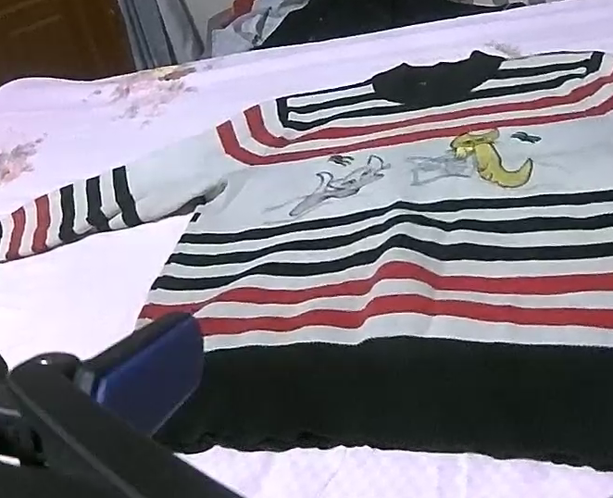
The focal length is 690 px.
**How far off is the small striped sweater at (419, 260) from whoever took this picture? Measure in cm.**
51.8 cm

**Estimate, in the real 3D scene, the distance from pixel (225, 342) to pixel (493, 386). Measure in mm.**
209 mm

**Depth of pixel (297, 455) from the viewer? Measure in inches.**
16.4 in

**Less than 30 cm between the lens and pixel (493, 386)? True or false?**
false

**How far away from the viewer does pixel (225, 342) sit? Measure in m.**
0.523 m

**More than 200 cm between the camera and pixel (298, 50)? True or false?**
false

